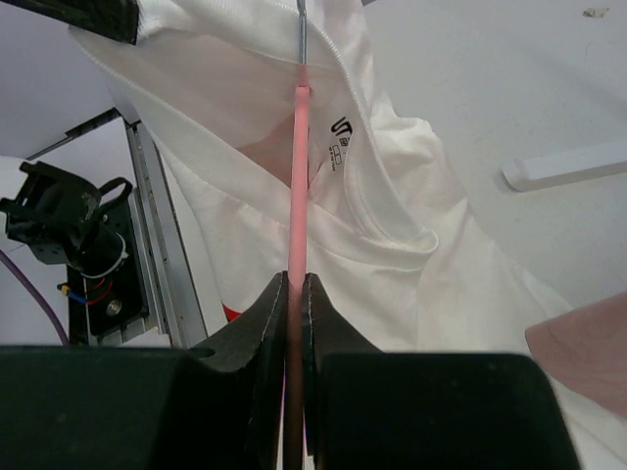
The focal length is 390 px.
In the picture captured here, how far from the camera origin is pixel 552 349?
28.1 centimetres

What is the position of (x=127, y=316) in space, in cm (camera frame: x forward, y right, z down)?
(44.4, -21.6, 8.8)

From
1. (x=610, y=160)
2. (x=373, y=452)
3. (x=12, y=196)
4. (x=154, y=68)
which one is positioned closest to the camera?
(x=373, y=452)

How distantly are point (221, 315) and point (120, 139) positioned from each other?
401 millimetres

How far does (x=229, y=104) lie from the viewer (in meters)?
0.176

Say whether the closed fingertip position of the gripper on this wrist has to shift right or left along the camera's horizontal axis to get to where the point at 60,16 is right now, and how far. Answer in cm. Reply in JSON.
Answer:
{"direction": "left", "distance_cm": 7.4}

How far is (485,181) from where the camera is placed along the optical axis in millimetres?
434

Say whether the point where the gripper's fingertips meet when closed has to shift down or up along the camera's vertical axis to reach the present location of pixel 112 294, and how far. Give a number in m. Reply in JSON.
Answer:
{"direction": "down", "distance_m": 0.049}

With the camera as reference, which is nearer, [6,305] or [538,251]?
[538,251]

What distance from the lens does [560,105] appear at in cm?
46.6

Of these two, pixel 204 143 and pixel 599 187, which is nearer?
pixel 204 143

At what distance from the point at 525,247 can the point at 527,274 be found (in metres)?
0.031

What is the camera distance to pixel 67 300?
48.4cm

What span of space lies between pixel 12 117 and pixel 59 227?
14.75 inches

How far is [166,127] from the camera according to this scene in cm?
16.5

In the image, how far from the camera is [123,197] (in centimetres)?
50.8

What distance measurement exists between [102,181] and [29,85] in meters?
0.193

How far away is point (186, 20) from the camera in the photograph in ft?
0.453

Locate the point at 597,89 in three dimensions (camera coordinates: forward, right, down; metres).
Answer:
(0.466, 0.348, -0.186)

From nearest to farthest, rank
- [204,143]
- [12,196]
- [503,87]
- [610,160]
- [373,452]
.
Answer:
[373,452], [204,143], [12,196], [610,160], [503,87]

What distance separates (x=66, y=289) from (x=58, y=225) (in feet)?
0.390

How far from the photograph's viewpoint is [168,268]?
1.602 feet

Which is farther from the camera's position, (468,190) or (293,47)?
(468,190)

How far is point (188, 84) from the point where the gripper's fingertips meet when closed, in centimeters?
9.6

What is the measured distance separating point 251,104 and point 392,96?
0.414 metres

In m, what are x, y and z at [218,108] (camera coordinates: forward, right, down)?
(0.176, -0.044, -0.061)

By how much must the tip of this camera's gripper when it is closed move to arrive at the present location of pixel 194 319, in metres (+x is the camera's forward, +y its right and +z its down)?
(0.283, -0.128, 0.073)
